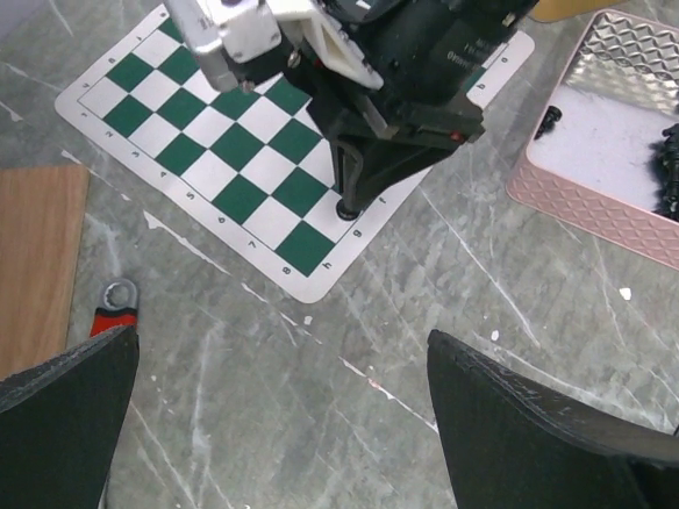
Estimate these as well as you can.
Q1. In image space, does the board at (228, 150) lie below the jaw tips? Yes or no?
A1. no

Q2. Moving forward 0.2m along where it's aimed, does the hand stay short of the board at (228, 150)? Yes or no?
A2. yes

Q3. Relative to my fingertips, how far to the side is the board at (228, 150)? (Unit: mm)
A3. left 63

